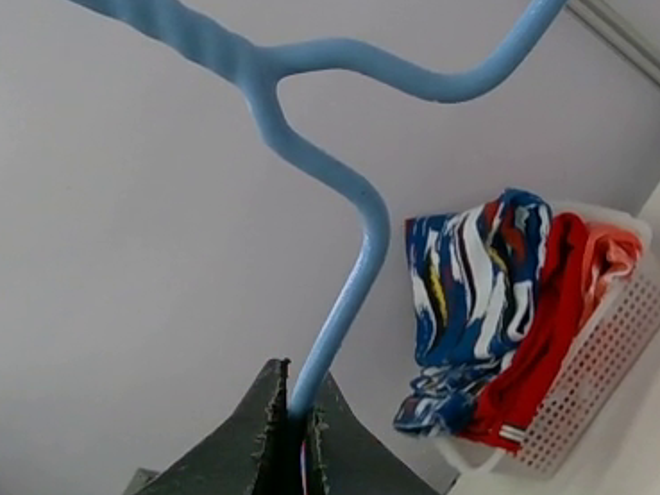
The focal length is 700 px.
Q: what is distance of point 634,136 to the camera
A: ~102 centimeters
Q: Between point 346,226 and point 399,272, how far is it?
A: ~10 centimeters
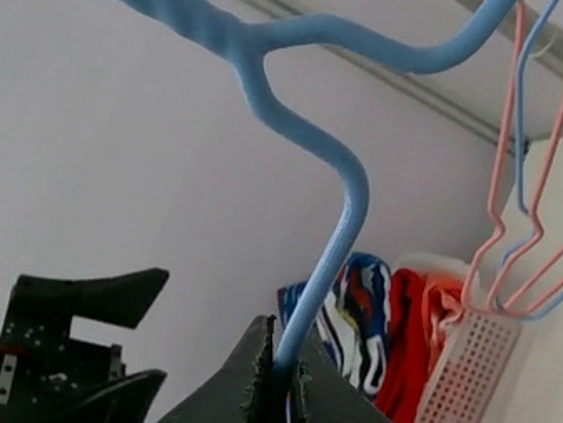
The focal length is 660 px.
Q: what is distance of point 231,333 to the camera
A: ~95 centimeters
Q: Between point 50,131 and point 466,280, how far is it?
A: ~58 centimeters
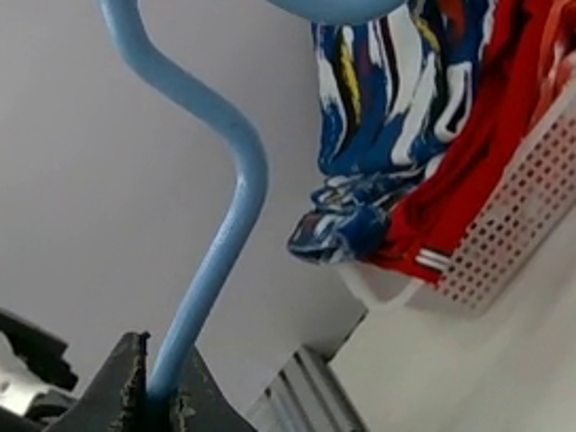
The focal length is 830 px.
Q: what is distance of point 445,85 to the camera
A: ~71 centimeters
Q: Between point 534,310 and point 106,350, how far is it?
A: ~48 centimeters
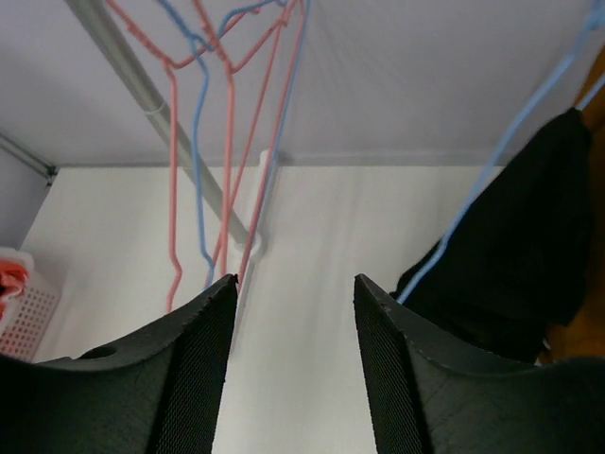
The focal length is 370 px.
Q: what is distance of point 60,224 to the camera
A: ~76 centimeters
Q: Between point 494,150 and point 565,46, how far is it?
A: ~19 centimeters
